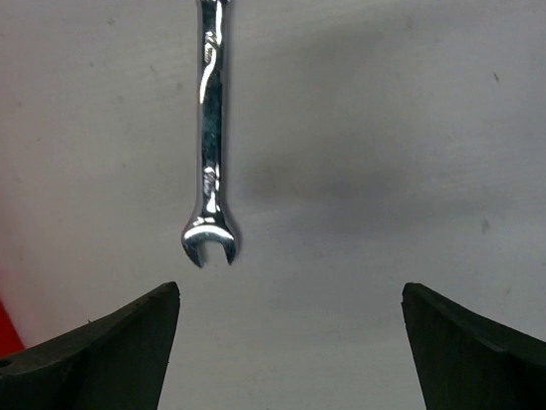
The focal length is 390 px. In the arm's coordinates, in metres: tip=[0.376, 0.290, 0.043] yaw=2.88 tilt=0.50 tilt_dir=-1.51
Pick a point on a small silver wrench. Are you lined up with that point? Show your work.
Small silver wrench: at (208, 143)
Spot straight below the gripper: (307, 243)
Error right in the picture ≈ -0.046 m
Error up in the picture ≈ 0.051 m
Picture right, in the arm's axes = (cos(yaw), sin(yaw)) = (cos(2.88), sin(2.88)) = (-0.966, 0.259)
Picture up, in the arm's axes = (-sin(yaw), cos(yaw)) = (-0.259, -0.966)
Move = error right · picture right + error up · picture up = -0.046 · (-0.966, 0.259) + 0.051 · (-0.259, -0.966) = (0.031, -0.061) m
New position = tip + move = (0.376, 0.290) + (0.031, -0.061) = (0.407, 0.229) m
Length of the move = √(0.031² + (-0.061)²) = 0.068 m
Lined up (within 0.02 m)? 0.068 ≥ 0.02, so no
